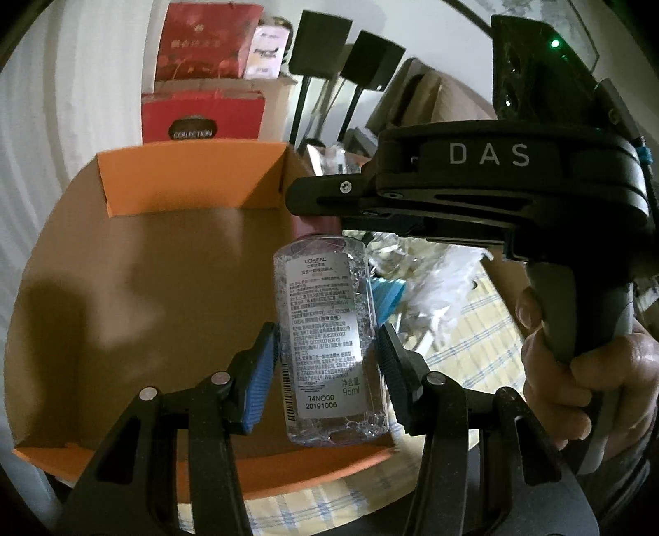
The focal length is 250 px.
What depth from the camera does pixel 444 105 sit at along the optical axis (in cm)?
80.9

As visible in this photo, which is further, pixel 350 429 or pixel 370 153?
pixel 370 153

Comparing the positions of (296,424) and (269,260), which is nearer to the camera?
(296,424)

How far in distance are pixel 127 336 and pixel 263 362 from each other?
0.17 metres

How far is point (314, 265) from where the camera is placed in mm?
111

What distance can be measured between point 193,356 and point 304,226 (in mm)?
151

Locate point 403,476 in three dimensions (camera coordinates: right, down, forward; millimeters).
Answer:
(68, 190, 161)

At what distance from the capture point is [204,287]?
227 mm

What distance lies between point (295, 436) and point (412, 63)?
128.0cm

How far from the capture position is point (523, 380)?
26.3cm

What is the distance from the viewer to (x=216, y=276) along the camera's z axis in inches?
9.39

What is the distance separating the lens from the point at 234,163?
26.0cm

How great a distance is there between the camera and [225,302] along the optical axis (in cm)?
22.4

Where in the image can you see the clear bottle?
[329,342]

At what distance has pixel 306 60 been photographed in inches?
22.19

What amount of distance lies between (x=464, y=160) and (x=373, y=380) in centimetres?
8.8

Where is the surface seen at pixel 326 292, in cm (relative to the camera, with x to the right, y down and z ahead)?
(0.0, 1.2, 10.6)

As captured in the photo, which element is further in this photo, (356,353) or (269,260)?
(269,260)
